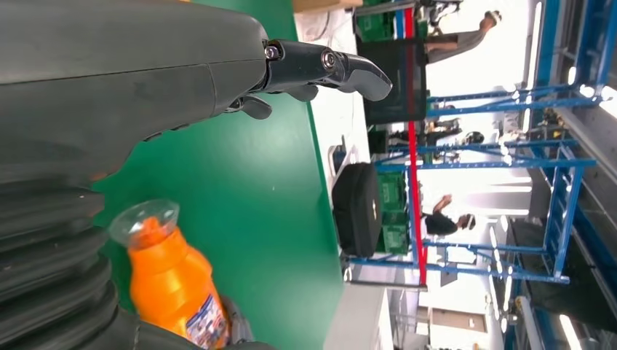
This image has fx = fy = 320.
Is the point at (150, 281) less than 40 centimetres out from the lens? yes
